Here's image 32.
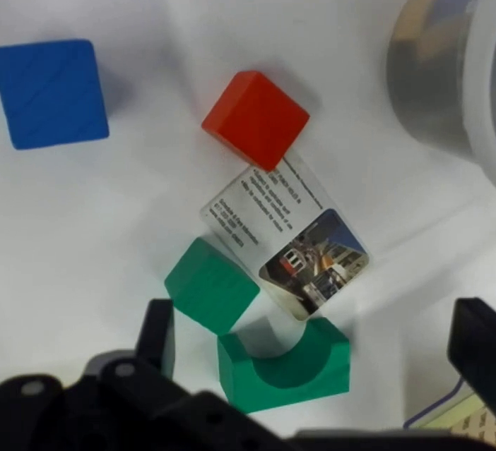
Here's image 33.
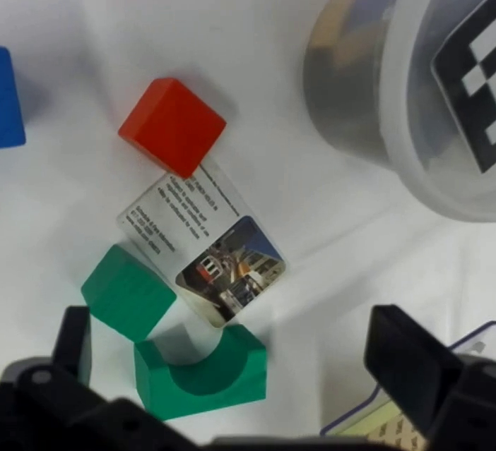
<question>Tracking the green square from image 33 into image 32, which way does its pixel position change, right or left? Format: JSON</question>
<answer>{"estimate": "right"}</answer>
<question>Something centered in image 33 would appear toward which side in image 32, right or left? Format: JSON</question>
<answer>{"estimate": "right"}</answer>
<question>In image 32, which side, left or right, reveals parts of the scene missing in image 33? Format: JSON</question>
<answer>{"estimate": "left"}</answer>
